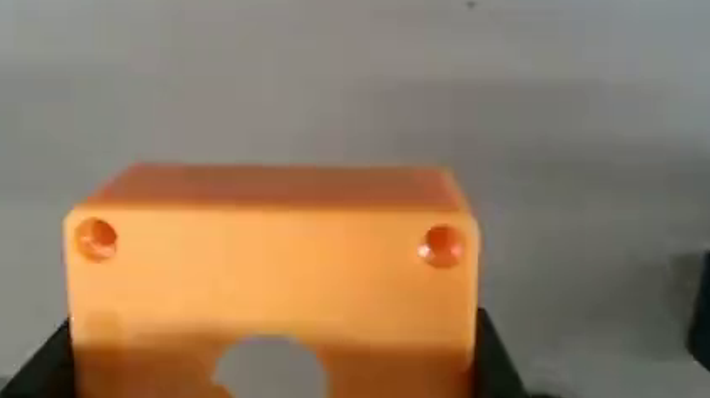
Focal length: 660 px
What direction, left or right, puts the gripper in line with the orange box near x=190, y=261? left
